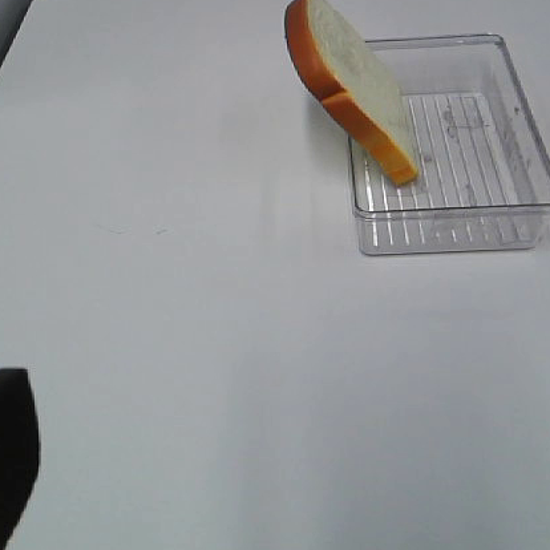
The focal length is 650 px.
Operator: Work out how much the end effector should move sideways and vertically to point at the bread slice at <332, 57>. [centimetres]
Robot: 2.7 cm right and 3.0 cm up, then it's aligned.
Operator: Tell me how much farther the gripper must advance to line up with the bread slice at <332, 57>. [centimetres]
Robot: The bread slice at <332, 57> is 34.9 cm ahead.
